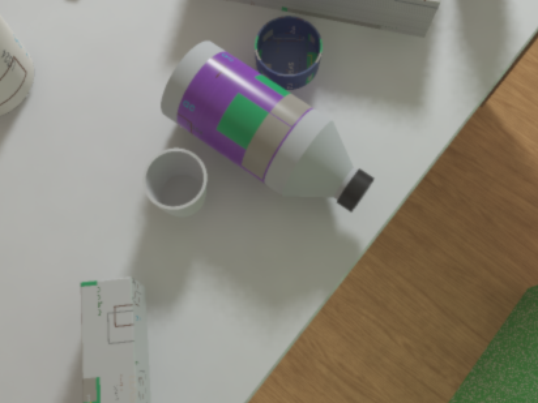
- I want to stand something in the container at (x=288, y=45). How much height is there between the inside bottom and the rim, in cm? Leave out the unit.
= 2
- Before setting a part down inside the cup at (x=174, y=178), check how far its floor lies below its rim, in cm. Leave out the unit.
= 4
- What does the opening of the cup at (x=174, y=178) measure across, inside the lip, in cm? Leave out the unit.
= 4
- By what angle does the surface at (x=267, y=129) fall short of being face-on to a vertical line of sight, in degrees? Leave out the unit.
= 16
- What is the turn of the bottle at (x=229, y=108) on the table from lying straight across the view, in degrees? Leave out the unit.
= 35
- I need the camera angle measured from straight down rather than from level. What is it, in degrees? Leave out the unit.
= 15
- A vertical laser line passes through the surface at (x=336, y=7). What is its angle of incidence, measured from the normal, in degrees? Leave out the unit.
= 90
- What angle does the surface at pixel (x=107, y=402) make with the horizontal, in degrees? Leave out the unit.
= 0
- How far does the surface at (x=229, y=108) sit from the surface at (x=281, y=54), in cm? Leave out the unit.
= 10
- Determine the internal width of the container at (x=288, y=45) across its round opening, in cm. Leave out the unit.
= 5
